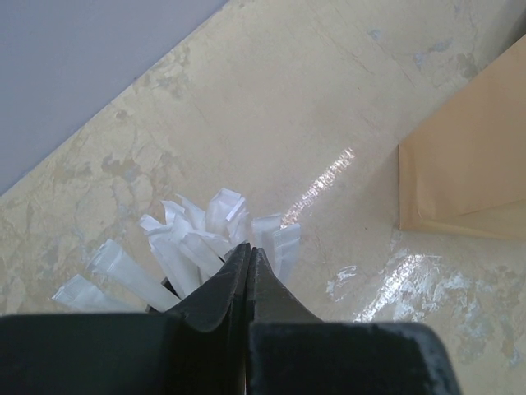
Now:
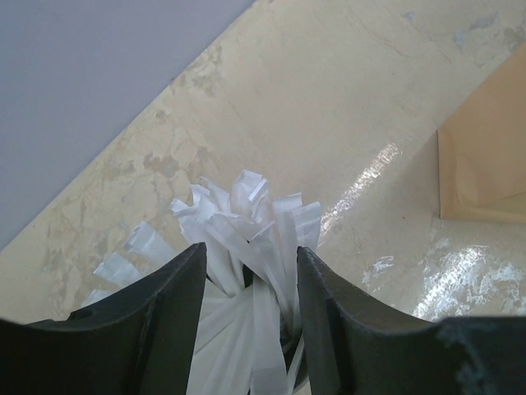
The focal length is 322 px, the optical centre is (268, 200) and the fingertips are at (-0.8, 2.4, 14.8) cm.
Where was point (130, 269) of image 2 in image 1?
[93, 292]
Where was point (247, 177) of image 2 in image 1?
[225, 195]
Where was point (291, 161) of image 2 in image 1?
[258, 169]
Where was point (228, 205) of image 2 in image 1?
[202, 223]
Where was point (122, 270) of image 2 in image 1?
[84, 293]
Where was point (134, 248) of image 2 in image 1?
[98, 268]
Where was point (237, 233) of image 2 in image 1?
[210, 251]
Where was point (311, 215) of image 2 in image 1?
[291, 236]
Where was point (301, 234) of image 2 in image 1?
[279, 255]
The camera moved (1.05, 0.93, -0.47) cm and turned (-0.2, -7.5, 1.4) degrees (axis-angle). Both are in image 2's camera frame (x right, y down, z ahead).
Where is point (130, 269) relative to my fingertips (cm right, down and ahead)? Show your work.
Same point in image 1: (93, 292)
Lens distortion: small
With the camera's turn undone = (93, 292) rotated by (0.2, 7.5, -1.4) degrees = (146, 289)
Shift in y = 289 - 269 = 20 px
Pixels from centre = 289 - 200 = 89 px
Depth = (focal length * move down - pixels from centre * move ahead) / shift = (322 * 0.93 - 89 * (-0.47)) / 20 = (299.46 - (-41.83)) / 20 = 341.29 / 20 = 17.1 cm
Right of the camera = (x - centre x) * depth / focal length = (130 - 268) * 17.1 / 322 = -7.3 cm
Down from the camera = (y - centre y) * depth / focal length = (269 - 200) * 17.1 / 322 = 3.7 cm
From the fingertips = (right, down, depth) - fingertips = (-7.3, 3.7, 17.1) - (-0.8, 2.4, 14.8) = (-6.5, 1.3, 2.3) cm
Is that point where the fingertips would close? no
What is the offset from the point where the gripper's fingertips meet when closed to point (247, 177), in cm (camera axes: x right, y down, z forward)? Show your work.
Same point in image 1: (225, 195)
Lens distortion: small
With the camera's turn undone = (225, 195) rotated by (0.2, 7.5, -1.4) degrees = (267, 194)
Shift in x = 267 - 247 = 20 px
Pixels from centre = 267 - 268 = -1 px
Depth = (focal length * move right - pixels from centre * move ahead) / shift = (322 * 1.05 - (-1) * (-0.47)) / 20 = (338.1 - 0.47) / 20 = 337.63 / 20 = 16.9 cm
Right of the camera = (x - centre x) * depth / focal length = (247 - 268) * 16.9 / 322 = -1.1 cm
Down from the camera = (y - centre y) * depth / focal length = (177 - 200) * 16.9 / 322 = -1.2 cm
From the fingertips = (right, down, depth) - fingertips = (-1.1, -1.2, 16.9) - (-0.8, 2.4, 14.8) = (-0.3, -3.6, 2.1) cm
Is that point where the fingertips would close? no
